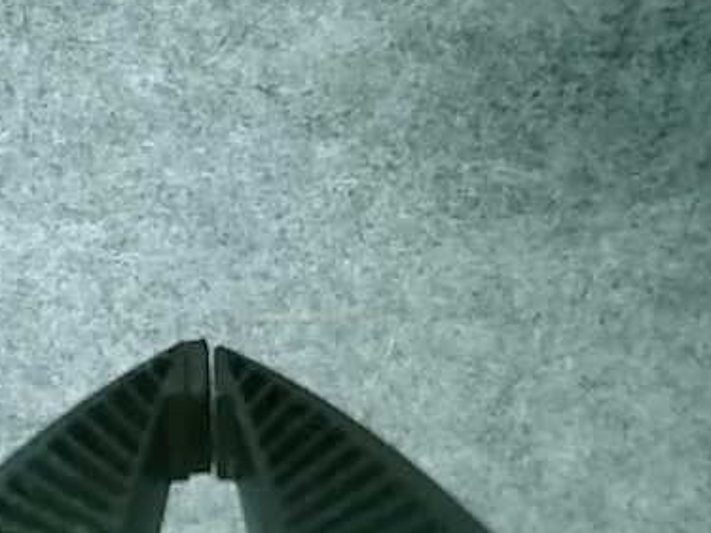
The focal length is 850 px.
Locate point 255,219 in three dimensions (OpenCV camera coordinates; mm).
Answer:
(-25, -12, 215)

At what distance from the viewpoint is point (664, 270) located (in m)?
0.209

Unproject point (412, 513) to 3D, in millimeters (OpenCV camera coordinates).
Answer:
(6, 27, 96)

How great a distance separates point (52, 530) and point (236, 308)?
131 mm

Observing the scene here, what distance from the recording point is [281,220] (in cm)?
21.4

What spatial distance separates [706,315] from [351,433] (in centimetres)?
12.9

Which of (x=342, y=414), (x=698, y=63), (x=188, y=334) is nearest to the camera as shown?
(x=342, y=414)

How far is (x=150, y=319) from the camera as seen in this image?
0.222 m

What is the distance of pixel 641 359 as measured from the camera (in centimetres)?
21.4

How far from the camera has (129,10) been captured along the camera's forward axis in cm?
20.7

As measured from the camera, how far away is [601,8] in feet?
0.652

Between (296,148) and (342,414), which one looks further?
(296,148)

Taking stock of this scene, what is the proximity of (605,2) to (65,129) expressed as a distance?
0.441ft

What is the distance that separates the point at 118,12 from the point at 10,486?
143 millimetres

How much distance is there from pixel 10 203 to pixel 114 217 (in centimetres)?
2.9

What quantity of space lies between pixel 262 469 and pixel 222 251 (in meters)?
0.118

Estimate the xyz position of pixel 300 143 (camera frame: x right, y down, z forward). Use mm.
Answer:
(-13, -30, 210)

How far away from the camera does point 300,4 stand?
20.3 cm

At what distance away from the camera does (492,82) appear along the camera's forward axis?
0.669 ft

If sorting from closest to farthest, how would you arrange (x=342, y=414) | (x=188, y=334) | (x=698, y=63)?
(x=342, y=414)
(x=698, y=63)
(x=188, y=334)

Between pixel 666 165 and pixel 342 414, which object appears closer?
pixel 342 414

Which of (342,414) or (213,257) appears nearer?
(342,414)

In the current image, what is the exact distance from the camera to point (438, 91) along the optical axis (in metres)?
0.205
